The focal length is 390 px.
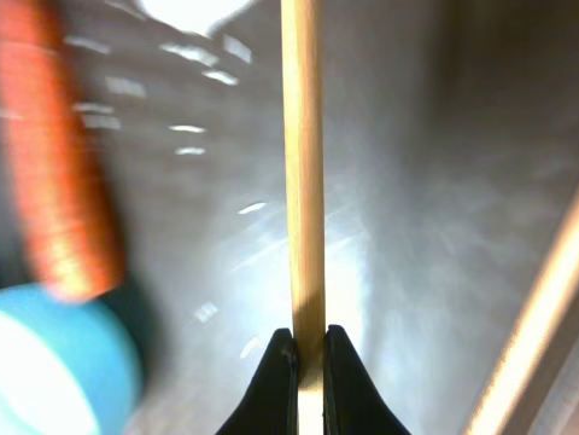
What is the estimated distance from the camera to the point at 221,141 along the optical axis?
0.169 meters

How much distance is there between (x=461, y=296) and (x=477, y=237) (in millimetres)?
26

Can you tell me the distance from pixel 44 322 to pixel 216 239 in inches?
3.51

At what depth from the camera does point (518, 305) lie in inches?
5.83

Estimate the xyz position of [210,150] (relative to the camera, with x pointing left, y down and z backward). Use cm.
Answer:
(3.4, -2.9, -17.2)

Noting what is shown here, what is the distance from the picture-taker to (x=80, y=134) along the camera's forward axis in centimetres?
18.4

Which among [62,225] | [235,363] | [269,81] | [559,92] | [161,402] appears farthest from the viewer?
[161,402]

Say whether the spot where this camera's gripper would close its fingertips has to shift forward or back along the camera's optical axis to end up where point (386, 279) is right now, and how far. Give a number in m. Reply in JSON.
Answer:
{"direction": "forward", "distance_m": 0.068}

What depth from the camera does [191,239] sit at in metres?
0.190

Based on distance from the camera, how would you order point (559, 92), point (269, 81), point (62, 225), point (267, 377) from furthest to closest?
point (62, 225)
point (269, 81)
point (559, 92)
point (267, 377)

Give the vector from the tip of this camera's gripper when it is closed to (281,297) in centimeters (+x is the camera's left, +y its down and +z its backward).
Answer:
(0.9, 0.3, -8.8)

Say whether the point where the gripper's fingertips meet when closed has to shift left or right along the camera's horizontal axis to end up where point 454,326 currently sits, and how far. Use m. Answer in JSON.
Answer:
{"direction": "right", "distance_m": 0.063}

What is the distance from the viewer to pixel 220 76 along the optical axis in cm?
16.1

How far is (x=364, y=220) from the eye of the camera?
159 millimetres

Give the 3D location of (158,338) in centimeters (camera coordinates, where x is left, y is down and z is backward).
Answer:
(7.0, 6.6, -21.7)

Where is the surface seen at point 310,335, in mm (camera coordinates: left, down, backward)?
(-5, 26, -87)

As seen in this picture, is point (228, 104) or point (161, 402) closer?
point (228, 104)

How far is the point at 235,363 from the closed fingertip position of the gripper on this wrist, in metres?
0.121

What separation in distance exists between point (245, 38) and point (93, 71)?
76 mm

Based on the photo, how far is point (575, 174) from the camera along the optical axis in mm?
129

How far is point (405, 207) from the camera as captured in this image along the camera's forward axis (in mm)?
152

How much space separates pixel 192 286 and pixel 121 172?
6.5cm

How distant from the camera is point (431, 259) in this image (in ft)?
0.506

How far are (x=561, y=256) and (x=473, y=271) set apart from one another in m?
0.031

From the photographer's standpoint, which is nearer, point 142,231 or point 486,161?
point 486,161

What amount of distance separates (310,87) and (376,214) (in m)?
0.088

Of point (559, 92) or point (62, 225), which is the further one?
point (62, 225)
